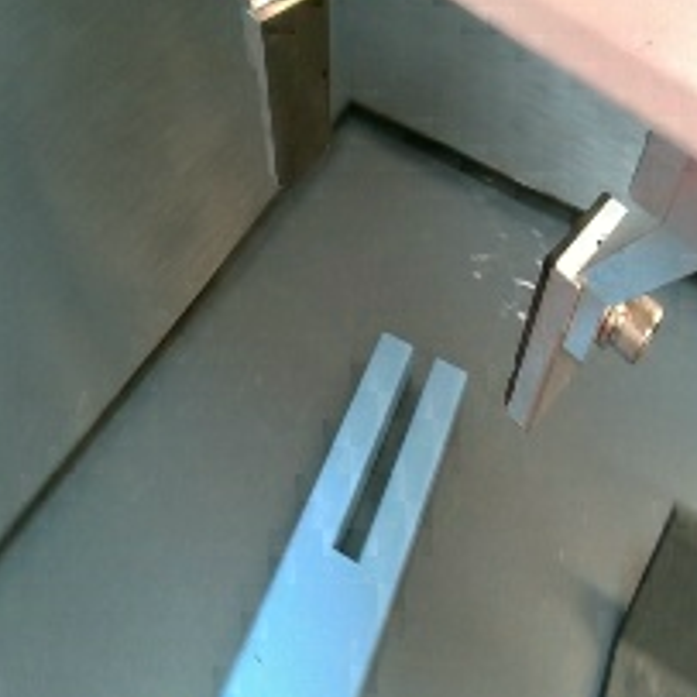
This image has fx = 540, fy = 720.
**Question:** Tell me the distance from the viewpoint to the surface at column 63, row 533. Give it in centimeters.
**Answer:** 21.1

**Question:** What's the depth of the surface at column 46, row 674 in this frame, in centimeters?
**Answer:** 18.7

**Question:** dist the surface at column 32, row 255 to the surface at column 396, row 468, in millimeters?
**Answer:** 155

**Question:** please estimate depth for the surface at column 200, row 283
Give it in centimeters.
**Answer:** 25.7

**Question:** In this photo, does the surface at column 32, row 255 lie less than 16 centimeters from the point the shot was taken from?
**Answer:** No

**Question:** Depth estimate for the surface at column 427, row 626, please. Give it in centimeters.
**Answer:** 19.1

